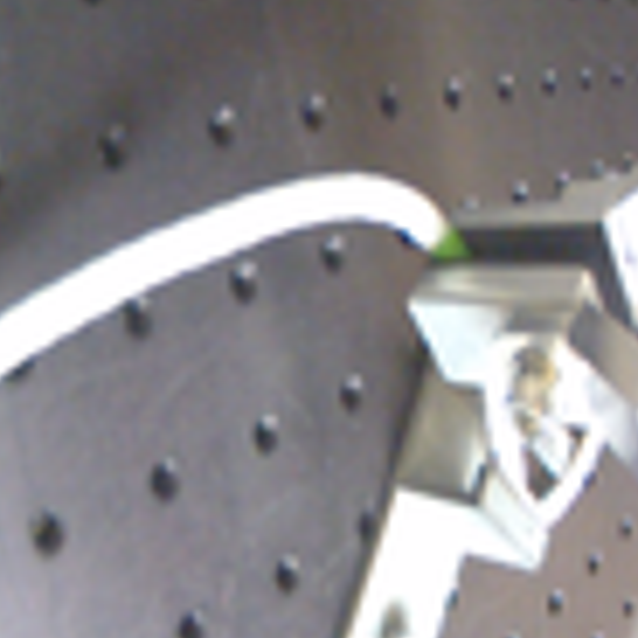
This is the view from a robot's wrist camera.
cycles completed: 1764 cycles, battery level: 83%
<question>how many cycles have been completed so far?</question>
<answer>1764 cycles</answer>
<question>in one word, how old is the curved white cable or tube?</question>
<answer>unknown</answer>
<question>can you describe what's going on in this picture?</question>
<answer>a thick white cable or tube with a green tip curves in from the left over a dark surface dotted with holes. on the right it meets some shiny silver and white angular parts. the image is quite blurry and the white areas are overexposed.</answer>
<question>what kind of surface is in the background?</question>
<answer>a dark grey metal-looking plate with rows of holes</answer>
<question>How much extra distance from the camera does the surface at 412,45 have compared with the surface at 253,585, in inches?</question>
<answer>approx. 1.3 inches</answer>
